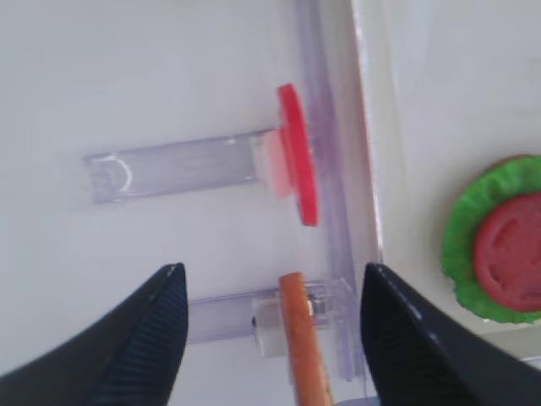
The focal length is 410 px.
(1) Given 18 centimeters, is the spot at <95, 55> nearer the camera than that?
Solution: No.
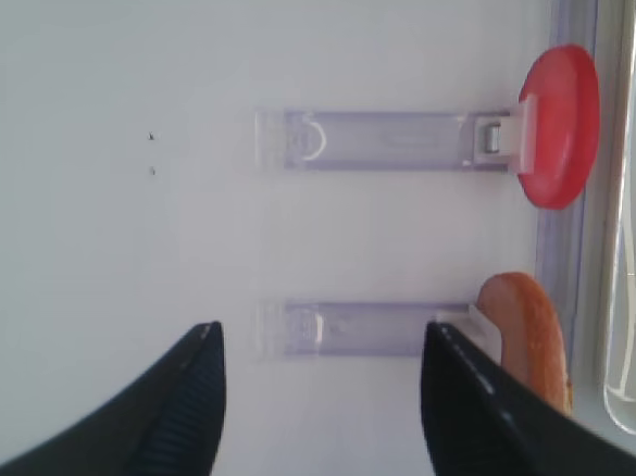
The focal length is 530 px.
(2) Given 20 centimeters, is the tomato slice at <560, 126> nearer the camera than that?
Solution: No.
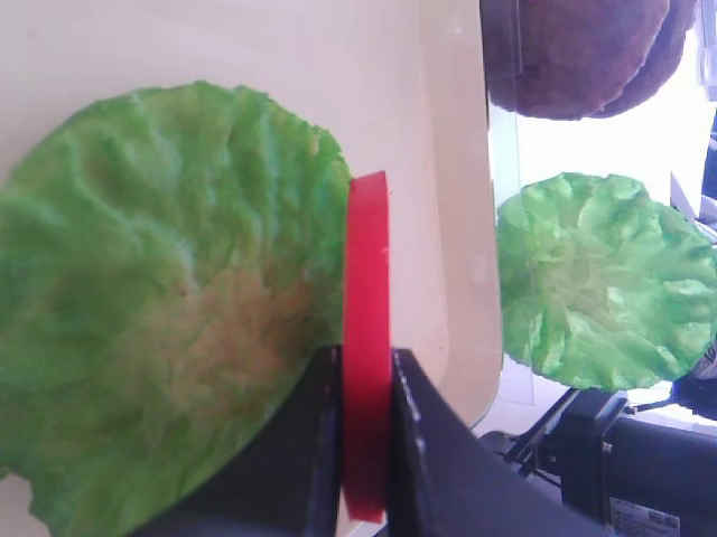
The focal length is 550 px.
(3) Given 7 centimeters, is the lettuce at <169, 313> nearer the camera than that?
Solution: No.
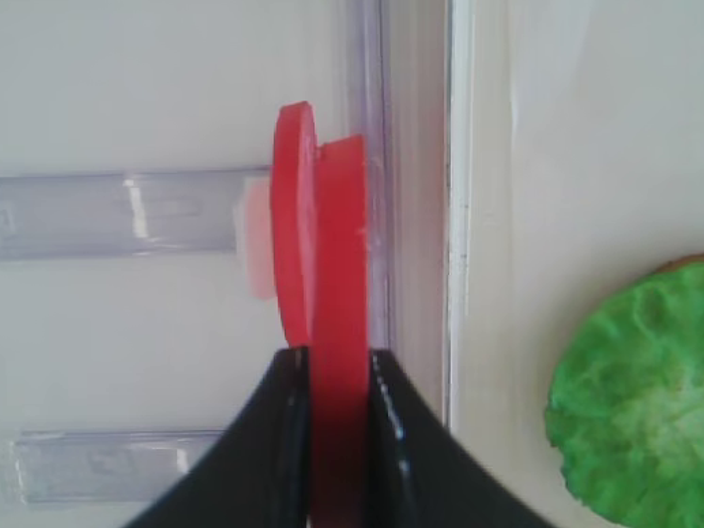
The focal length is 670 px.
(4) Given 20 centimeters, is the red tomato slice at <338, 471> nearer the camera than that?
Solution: Yes.
